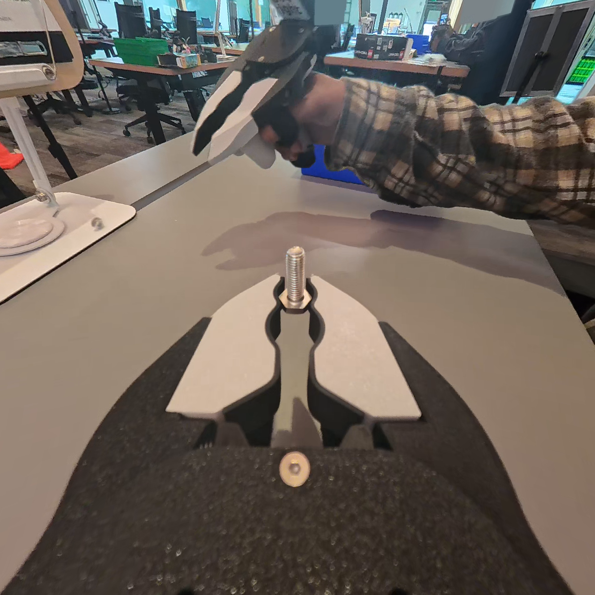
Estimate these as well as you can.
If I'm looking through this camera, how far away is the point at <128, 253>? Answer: 30.9 cm.
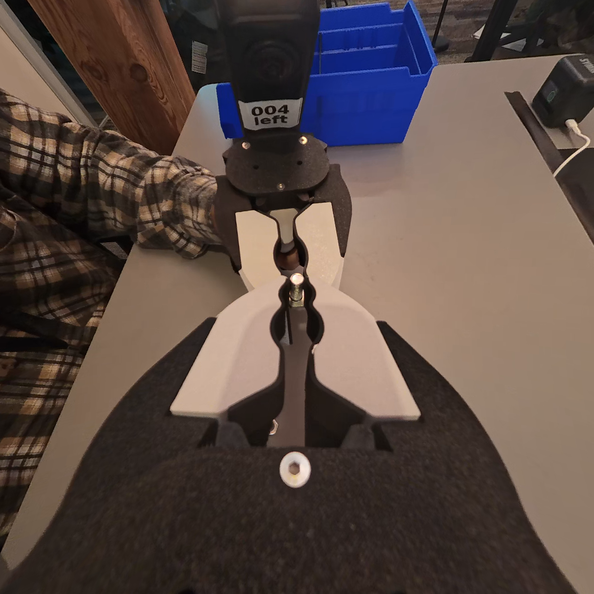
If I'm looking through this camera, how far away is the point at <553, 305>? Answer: 26.2 cm.
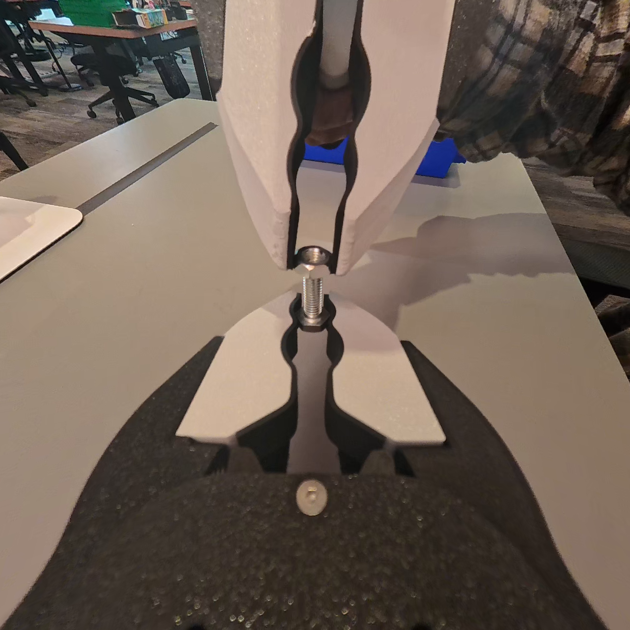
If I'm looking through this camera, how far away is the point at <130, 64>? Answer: 230.2 cm.
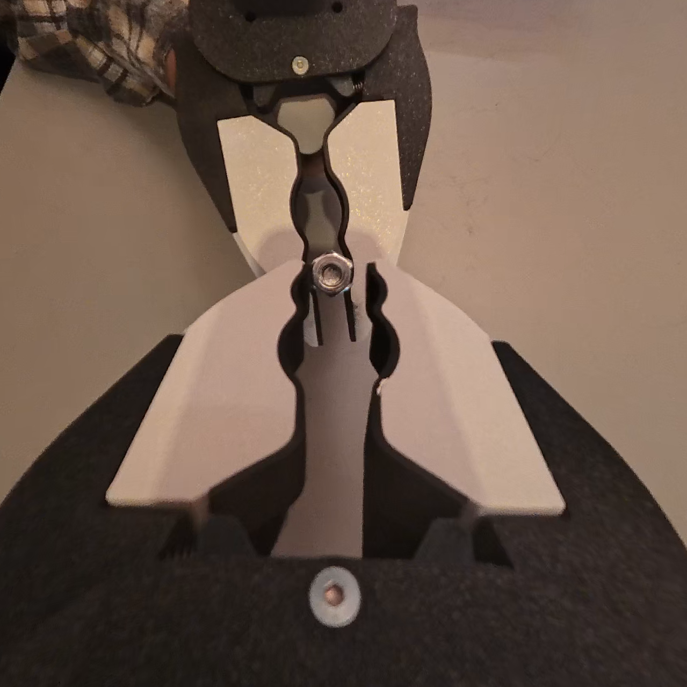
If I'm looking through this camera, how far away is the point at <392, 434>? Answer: 7.5 cm.
